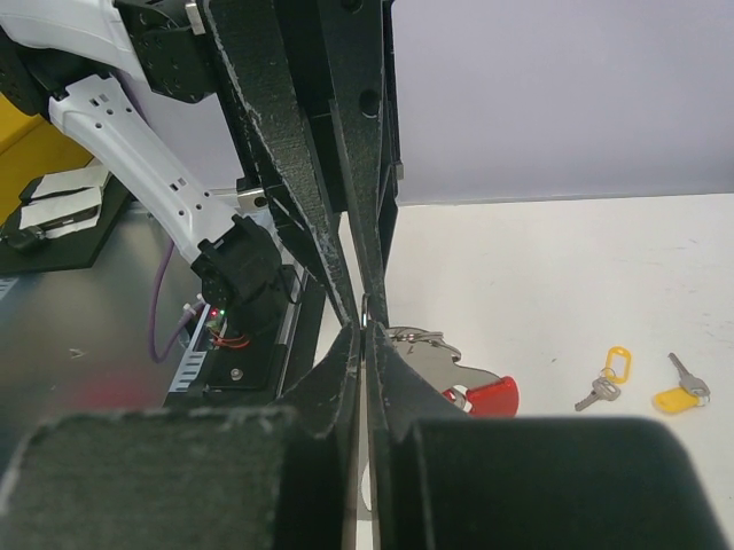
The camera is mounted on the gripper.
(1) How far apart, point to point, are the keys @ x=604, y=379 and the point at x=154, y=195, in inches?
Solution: Approximately 19.6 in
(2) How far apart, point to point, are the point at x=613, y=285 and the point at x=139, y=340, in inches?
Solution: Approximately 24.0 in
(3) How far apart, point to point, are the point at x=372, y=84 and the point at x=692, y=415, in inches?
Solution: Approximately 18.4 in
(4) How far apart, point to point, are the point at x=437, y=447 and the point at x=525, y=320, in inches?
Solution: Approximately 21.1 in
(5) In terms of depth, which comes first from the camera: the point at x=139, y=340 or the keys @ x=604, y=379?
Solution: The keys @ x=604, y=379
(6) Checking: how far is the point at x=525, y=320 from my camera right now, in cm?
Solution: Approximately 53.4 cm
